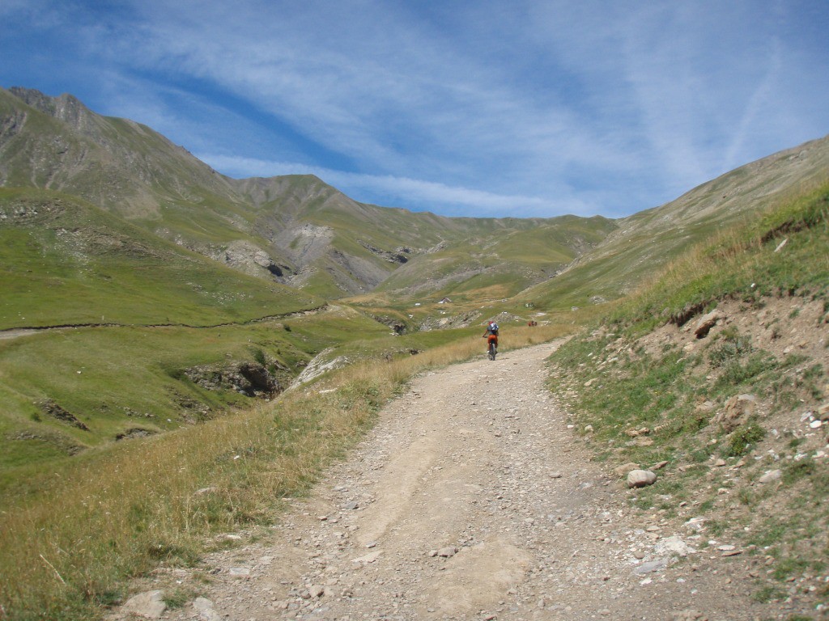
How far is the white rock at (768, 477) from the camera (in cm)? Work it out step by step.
Opposite edges: (758, 480), (781, 473)
True size ~ 33.4 cm
Apparent size = sqrt((781 - 758)**2 + (480 - 473)**2) = 24 px
Focal length ~ 500 px
Depth = focal length * true size / apparent size = 500 * 33.4 / 24 = 695.8 cm
